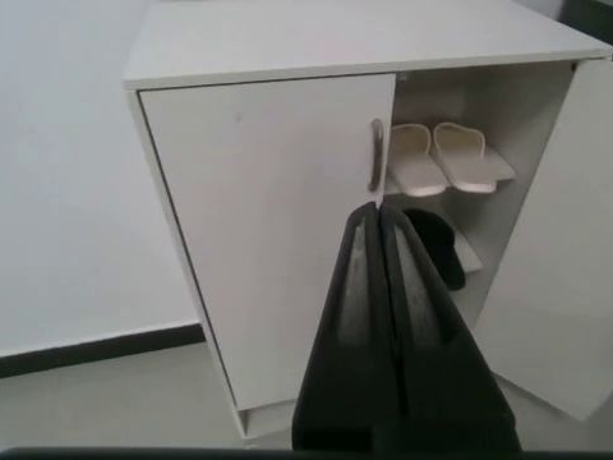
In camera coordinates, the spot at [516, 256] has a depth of 0.635 m.
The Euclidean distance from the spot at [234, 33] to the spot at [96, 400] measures 0.868 m.
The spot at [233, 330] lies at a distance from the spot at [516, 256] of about 0.449 m.
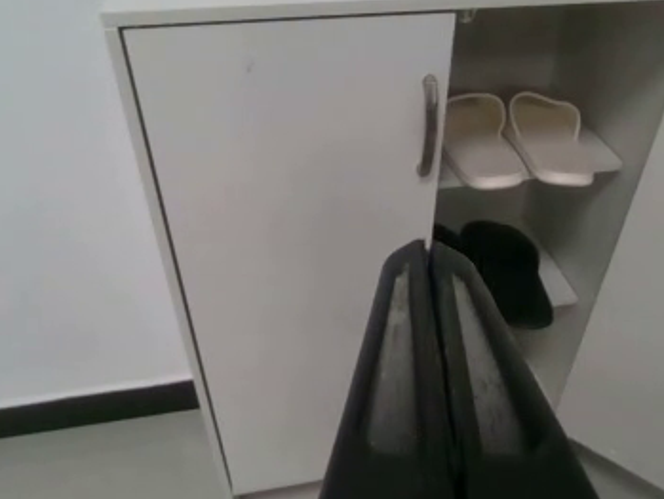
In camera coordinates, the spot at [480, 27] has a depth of 0.772 m.
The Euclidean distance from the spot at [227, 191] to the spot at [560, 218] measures 0.505 m.
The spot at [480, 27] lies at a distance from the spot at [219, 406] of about 0.546 m.
